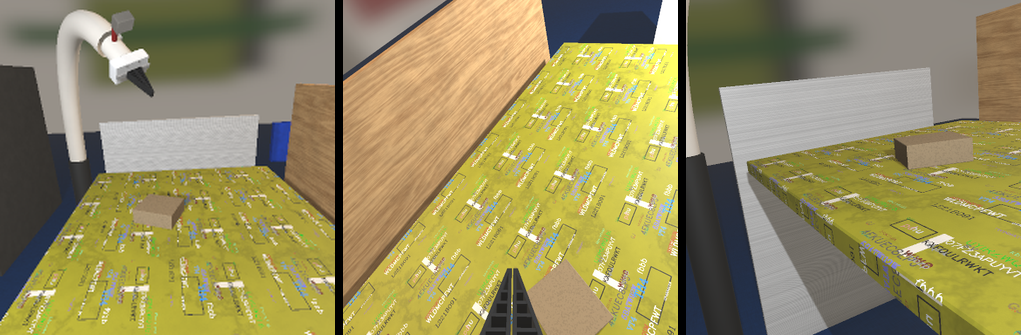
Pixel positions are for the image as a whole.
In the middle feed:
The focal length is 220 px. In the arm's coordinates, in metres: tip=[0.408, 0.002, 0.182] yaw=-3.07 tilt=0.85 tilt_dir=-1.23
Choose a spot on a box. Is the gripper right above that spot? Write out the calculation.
Box: pixel (568, 305)
Going straight down, the gripper lands at: (562, 310)
Offset right in the image ≈ 0.010 m
Offset up in the image ≈ 0.005 m
Image right, in the arm's axes = (cos(yaw), sin(yaw)) = (cos(-3.07), sin(-3.07)) = (-0.997, -0.072)
Image up, in the arm's axes = (-sin(yaw), cos(yaw)) = (0.072, -0.997)
Move = offset right × image right + offset up × image up = 0.010 × (-0.997, -0.072) + 0.005 × (0.072, -0.997) = (-0.010, -0.006) m
Target = tip + move = (0.408, 0.002) + (-0.010, -0.006) = (0.398, -0.004) m
Distance to move = √((-0.010)² + (-0.006)²) = 0.012 m
Lined up (within 0.02 m)? 0.012 < 0.02, so yes
